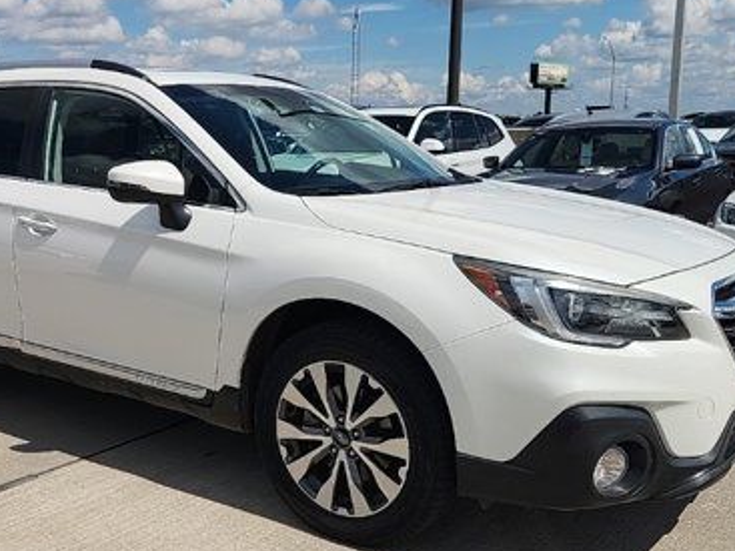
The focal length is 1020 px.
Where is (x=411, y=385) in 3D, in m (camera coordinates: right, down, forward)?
(0.14, 0.36, 3.35)

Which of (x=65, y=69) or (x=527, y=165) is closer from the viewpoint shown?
(x=65, y=69)

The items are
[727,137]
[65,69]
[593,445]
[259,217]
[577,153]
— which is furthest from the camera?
[727,137]

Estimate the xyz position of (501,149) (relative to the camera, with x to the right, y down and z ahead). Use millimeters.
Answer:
(1746, -1653, 13645)

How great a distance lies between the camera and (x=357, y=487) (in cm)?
353

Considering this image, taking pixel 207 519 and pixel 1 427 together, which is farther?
pixel 1 427

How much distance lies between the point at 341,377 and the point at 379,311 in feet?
0.97

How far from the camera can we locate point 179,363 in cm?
395

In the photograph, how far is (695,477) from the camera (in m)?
3.31

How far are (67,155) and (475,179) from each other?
188cm

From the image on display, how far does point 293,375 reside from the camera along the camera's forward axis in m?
3.60

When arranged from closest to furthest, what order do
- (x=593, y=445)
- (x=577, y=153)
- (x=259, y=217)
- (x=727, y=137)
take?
(x=593, y=445) < (x=259, y=217) < (x=577, y=153) < (x=727, y=137)

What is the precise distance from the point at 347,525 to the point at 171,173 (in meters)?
1.44

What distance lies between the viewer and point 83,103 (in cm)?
446

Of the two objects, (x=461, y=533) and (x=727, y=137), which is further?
(x=727, y=137)

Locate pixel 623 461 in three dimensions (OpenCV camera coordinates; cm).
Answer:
(81, 59, 329)

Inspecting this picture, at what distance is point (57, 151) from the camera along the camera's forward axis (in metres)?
4.48

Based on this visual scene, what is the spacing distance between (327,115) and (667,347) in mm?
2144

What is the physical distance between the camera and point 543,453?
3197 millimetres

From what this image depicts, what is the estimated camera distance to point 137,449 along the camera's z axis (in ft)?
14.9

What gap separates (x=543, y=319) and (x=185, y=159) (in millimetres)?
1639

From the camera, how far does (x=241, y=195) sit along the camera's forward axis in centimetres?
384

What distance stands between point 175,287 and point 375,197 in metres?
0.85
